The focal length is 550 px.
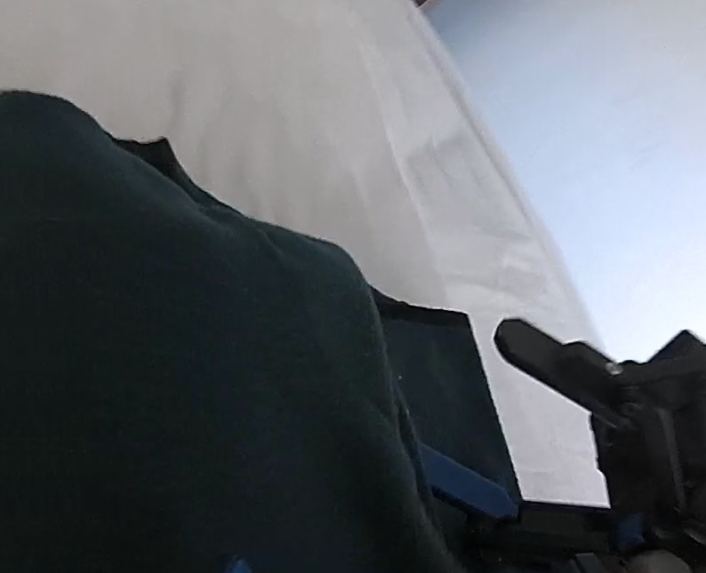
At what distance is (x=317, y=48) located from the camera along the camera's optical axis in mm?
541

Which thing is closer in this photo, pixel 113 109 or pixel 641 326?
pixel 113 109

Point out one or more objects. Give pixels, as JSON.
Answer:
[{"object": "dark green knitted garment", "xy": [192, 424]}]

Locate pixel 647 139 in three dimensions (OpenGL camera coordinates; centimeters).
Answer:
(72.6, 41.1, -121.4)

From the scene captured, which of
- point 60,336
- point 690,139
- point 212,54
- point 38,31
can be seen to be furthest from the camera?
point 690,139

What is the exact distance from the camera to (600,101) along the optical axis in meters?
1.303

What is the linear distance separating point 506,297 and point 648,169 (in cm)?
98.7

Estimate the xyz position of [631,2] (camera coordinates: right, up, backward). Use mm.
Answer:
(752, 873, -1273)

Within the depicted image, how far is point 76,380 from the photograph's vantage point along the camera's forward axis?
0.138 meters

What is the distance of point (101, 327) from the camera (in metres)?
0.149

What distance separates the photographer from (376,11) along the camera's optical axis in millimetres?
815

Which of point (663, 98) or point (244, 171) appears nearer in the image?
point (244, 171)

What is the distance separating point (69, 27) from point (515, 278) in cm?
45.0

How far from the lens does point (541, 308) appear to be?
20.98 inches

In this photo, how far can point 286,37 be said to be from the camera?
505mm

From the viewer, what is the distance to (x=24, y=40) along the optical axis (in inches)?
10.68

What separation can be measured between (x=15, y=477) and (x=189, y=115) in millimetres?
266

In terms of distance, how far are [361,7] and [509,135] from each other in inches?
32.11
